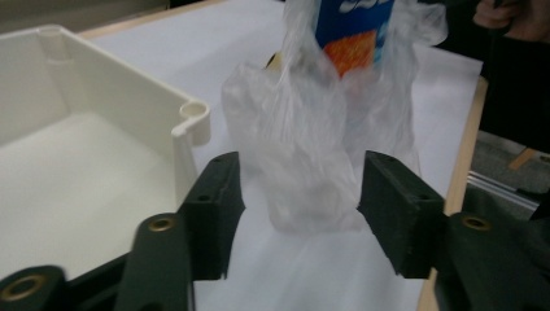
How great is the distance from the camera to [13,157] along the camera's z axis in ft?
0.78

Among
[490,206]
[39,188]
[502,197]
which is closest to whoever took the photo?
[39,188]

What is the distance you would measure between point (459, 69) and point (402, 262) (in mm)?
505

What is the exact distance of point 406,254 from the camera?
7.4 centimetres

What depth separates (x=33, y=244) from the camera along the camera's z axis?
19.0cm

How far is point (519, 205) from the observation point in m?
1.27

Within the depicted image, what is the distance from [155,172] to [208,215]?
0.621 feet

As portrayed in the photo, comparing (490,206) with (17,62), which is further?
(490,206)

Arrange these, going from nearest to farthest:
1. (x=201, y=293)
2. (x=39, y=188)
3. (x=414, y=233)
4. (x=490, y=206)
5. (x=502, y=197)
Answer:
(x=414, y=233) < (x=201, y=293) < (x=39, y=188) < (x=490, y=206) < (x=502, y=197)

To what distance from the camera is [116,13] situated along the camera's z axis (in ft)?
4.93

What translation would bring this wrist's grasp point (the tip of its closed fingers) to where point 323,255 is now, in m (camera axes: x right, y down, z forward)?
(0.026, 0.067, 0.094)

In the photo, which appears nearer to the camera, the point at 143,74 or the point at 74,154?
the point at 143,74

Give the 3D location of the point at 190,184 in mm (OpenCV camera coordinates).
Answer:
(-57, 19, 187)

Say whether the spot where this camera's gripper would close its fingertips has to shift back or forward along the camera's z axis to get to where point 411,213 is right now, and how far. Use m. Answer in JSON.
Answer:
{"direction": "back", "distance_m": 0.042}

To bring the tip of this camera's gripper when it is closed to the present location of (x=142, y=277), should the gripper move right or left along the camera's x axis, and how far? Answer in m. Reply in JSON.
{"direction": "left", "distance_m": 0.035}

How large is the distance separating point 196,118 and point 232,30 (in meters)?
0.36

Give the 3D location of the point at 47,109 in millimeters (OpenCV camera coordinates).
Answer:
(-215, -44, 263)

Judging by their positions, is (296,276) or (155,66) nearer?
(296,276)

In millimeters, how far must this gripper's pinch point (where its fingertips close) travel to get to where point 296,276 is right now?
111

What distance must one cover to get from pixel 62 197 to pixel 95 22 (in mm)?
1598

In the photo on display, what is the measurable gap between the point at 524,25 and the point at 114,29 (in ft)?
1.97

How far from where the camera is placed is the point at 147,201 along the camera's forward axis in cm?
22.2

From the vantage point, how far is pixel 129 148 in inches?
10.15

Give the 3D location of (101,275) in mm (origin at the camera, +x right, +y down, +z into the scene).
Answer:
(-40, 27, 64)

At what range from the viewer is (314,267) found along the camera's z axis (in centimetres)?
20.0

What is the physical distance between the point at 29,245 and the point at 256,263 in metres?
0.15

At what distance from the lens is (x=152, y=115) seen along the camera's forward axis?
223mm
